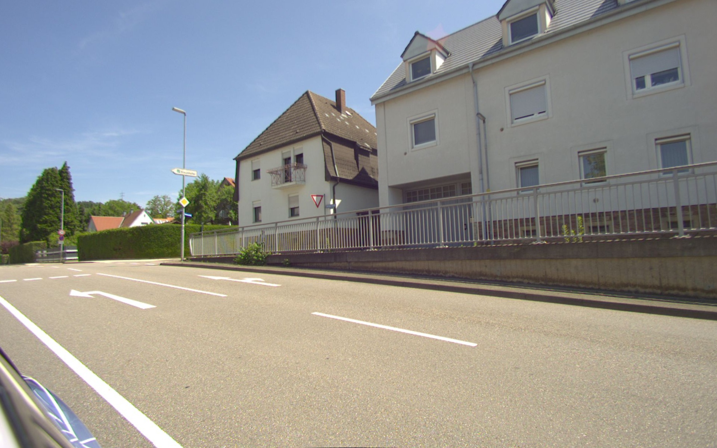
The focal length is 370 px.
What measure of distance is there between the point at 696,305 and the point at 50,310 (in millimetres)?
11635

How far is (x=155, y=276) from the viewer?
13937 millimetres

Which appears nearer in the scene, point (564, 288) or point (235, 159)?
point (564, 288)

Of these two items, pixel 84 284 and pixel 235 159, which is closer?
pixel 84 284

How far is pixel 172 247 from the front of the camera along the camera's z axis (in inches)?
1294

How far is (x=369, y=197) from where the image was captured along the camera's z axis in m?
24.1

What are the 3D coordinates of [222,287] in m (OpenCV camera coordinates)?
(-3.61, 1.74, 10.32)

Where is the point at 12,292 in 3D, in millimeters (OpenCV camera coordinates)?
(-9344, 1856, 10234)

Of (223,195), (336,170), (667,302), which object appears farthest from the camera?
(223,195)

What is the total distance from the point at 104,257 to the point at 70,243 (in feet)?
61.9

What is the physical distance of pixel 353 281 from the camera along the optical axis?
420 inches

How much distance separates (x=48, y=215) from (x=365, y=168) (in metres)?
54.1

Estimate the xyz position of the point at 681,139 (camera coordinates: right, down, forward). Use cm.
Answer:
(1040, -257, 1179)

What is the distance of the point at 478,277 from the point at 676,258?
383 cm

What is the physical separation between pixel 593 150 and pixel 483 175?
154 inches

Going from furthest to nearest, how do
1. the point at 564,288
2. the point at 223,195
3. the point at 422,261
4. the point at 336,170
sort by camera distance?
the point at 223,195
the point at 336,170
the point at 422,261
the point at 564,288

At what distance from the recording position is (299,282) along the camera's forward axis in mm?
11068

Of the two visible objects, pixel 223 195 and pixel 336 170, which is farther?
pixel 223 195

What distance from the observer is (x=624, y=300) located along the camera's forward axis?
6.58 meters

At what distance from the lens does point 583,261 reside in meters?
7.89

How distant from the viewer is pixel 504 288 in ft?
26.6

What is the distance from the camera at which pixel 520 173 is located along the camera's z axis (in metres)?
15.0

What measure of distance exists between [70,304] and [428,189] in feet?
49.3
